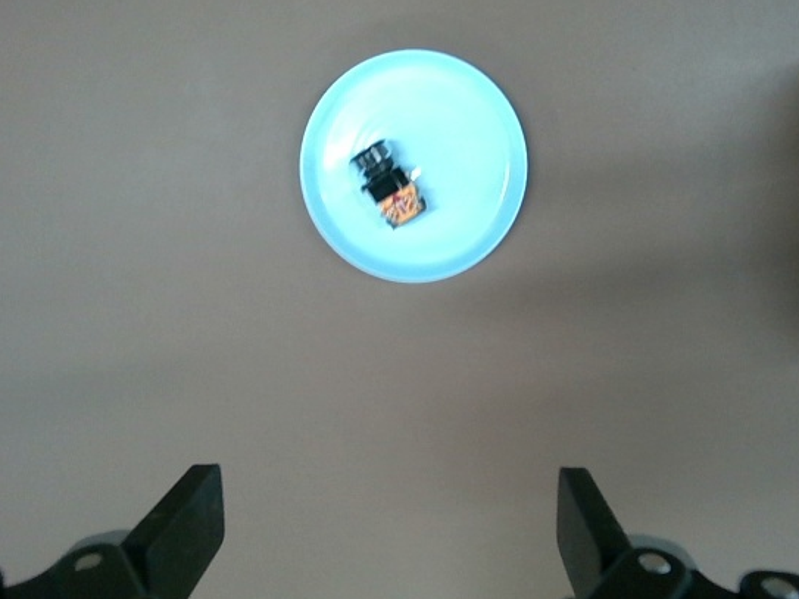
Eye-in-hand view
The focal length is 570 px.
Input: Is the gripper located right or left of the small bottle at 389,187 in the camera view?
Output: right
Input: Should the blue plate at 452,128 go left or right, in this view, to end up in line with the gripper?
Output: left
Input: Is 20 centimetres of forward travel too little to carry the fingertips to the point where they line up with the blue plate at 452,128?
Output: yes
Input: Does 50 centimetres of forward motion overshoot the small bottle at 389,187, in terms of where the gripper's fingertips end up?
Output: yes
